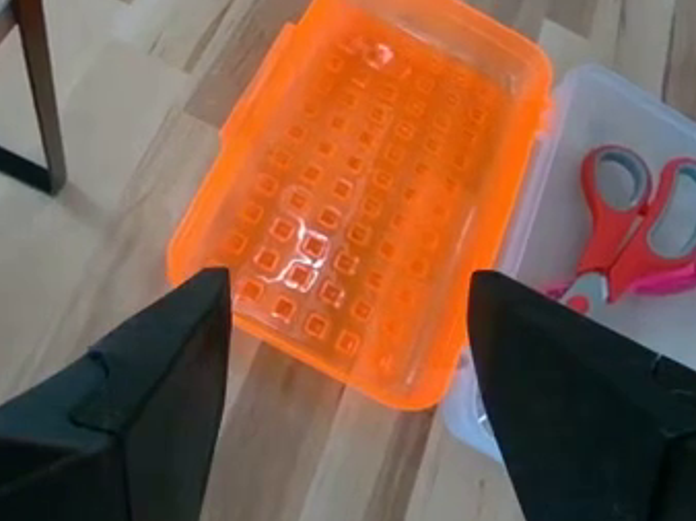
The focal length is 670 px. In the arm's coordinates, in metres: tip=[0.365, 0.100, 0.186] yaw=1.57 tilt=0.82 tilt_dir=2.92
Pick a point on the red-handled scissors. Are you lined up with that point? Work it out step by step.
Red-handled scissors: pixel (622, 256)
Going straight down, the gripper lands at: (221, 428)
Error right in the image ≈ 0.201 m
Error up in the image ≈ 0.086 m
Image right, in the arm's axes = (cos(yaw), sin(yaw)) = (cos(1.57), sin(1.57)) = (0.001, 1.000)
Image up, in the arm's axes = (-sin(yaw), cos(yaw)) = (-1.000, 0.001)
Move = error right × image right + error up × image up = 0.201 × (0.001, 1.000) + 0.086 × (-1.000, 0.001) = (-0.086, 0.201) m
Goal = tip + move = (0.365, 0.100) + (-0.086, 0.201) = (0.279, 0.301) m
Distance to move = √((-0.086)² + 0.201²) = 0.219 m
Lined up (within 0.02 m)? 0.219 ≥ 0.02, so no
